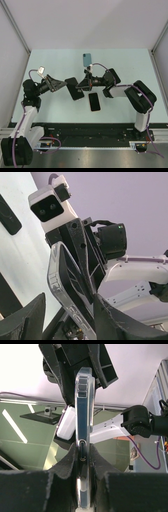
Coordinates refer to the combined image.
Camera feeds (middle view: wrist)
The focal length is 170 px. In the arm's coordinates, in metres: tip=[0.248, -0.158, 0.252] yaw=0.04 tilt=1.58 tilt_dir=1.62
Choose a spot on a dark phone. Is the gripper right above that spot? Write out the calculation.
Dark phone: at (68, 282)
Where the gripper would land: (68, 297)
Error right in the image ≈ -0.009 m
Error up in the image ≈ 0.008 m
Image right, in the arm's axes = (cos(yaw), sin(yaw)) = (cos(0.04), sin(0.04)) = (0.999, 0.040)
Image up, in the arm's axes = (-sin(yaw), cos(yaw)) = (-0.040, 0.999)
Move = error right × image right + error up × image up = -0.009 × (0.999, 0.040) + 0.008 × (-0.040, 0.999) = (-0.009, 0.008) m
Goal = tip + move = (0.248, -0.158) + (-0.009, 0.008) = (0.239, -0.150) m
Distance to move = √((-0.009)² + 0.008²) = 0.012 m
Lined up (within 0.02 m)? 0.012 < 0.02, so yes
